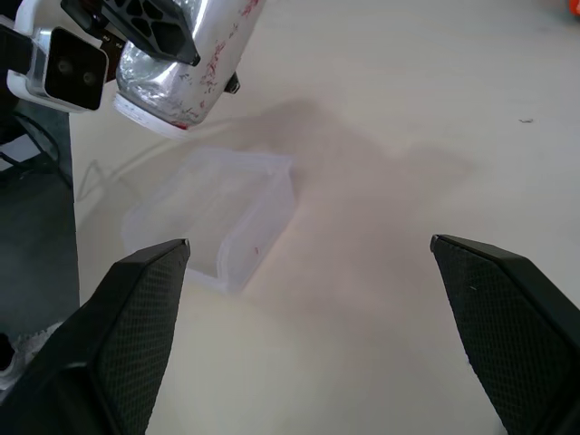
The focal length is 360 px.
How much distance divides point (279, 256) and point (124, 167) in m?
0.253

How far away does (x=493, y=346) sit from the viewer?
0.074m

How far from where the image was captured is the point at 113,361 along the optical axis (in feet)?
0.189

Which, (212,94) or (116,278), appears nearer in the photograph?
(116,278)

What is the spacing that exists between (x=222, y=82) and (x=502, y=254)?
187 mm

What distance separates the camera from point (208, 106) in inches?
8.77

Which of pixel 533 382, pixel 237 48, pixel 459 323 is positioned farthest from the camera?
pixel 237 48

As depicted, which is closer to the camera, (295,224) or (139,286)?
(139,286)

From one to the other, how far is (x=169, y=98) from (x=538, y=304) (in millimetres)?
195

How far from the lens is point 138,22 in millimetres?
178

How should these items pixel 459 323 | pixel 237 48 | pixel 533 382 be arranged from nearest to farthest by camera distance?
pixel 533 382
pixel 459 323
pixel 237 48

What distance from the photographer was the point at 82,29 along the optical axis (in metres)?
0.213

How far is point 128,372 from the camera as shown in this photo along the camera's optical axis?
6.2 centimetres

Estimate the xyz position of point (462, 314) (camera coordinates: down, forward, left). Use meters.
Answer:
(0.024, 0.087, -0.043)

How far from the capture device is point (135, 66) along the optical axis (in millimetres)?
193

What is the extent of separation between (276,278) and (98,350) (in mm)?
206

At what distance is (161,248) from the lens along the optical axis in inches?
3.49

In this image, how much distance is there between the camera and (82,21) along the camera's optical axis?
205 mm

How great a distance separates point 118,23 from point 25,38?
0.065 m

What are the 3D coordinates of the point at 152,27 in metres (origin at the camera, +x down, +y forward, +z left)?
(-0.096, 0.180, 0.067)

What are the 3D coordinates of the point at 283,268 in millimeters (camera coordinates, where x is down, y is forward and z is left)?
(38, 263, 2)

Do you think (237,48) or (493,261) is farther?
(237,48)
